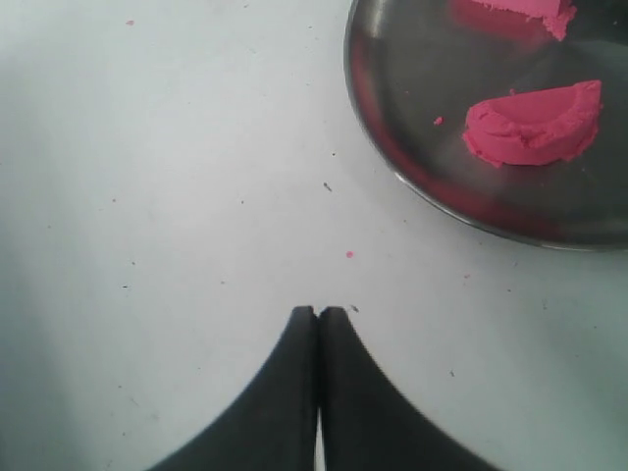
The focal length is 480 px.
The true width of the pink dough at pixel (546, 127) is 3.9 centimeters.
